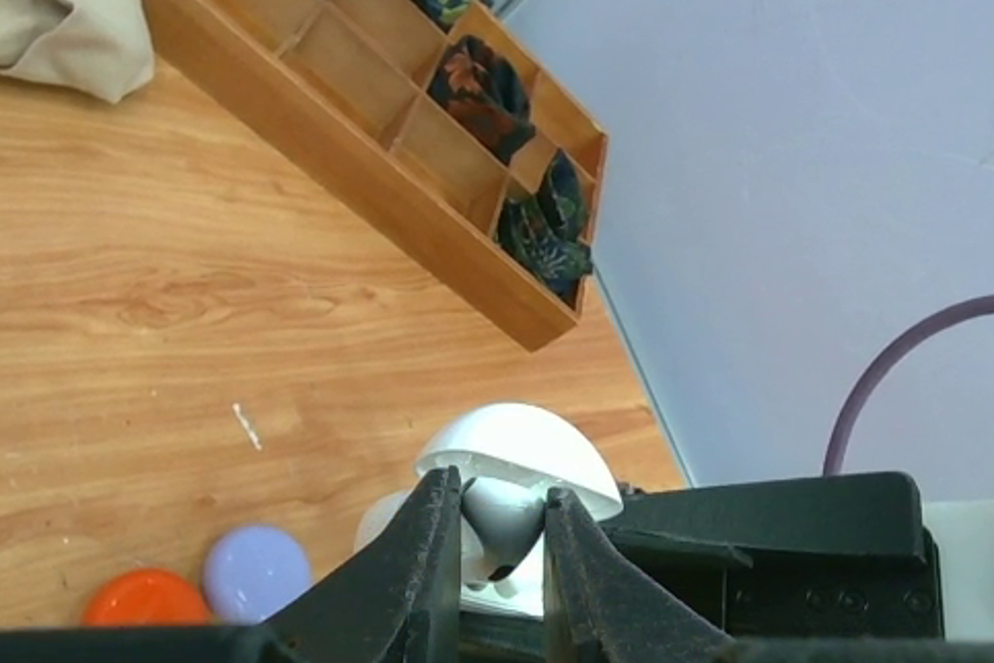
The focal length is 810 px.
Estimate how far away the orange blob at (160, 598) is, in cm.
30.5
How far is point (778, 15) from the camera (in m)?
0.676
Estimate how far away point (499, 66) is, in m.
0.602
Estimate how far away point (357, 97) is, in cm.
56.0
